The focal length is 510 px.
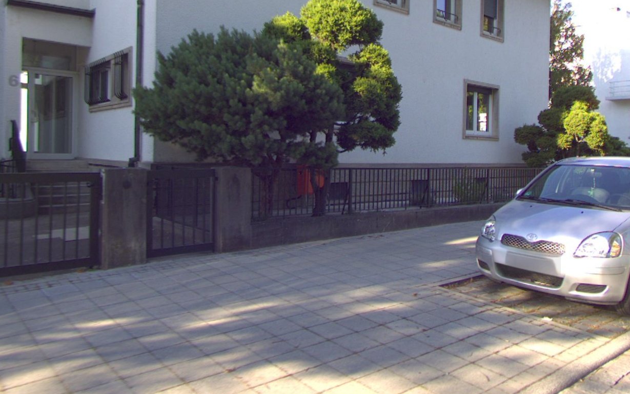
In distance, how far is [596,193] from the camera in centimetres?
631

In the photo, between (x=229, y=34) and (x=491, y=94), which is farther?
(x=491, y=94)

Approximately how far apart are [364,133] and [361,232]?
161cm

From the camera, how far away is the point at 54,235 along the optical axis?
8045 millimetres

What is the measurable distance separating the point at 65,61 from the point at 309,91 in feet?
28.8

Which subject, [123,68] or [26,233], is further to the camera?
[123,68]

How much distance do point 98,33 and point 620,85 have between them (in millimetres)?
30527

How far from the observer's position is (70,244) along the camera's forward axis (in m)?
7.37

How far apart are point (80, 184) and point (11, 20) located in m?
7.48

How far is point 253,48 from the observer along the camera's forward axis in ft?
25.5

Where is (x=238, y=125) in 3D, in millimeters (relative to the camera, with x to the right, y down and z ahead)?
(-1045, -939, 6863)

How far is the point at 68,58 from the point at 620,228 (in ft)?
43.5

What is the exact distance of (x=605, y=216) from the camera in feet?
16.4

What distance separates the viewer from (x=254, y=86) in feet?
22.2

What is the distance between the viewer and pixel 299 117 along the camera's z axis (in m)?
8.13

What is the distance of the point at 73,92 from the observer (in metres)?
13.0

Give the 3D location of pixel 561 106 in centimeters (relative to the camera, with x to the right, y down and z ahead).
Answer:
(760, -268, 1545)

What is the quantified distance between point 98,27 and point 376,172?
24.4ft

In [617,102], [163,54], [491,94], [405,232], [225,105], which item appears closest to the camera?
[225,105]

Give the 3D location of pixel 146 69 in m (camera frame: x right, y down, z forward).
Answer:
(-3.17, -2.32, 9.46)

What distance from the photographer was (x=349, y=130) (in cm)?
845

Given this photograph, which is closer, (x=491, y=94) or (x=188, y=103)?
(x=188, y=103)

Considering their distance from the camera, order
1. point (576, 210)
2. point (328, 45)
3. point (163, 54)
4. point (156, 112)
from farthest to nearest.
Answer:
point (328, 45)
point (163, 54)
point (156, 112)
point (576, 210)
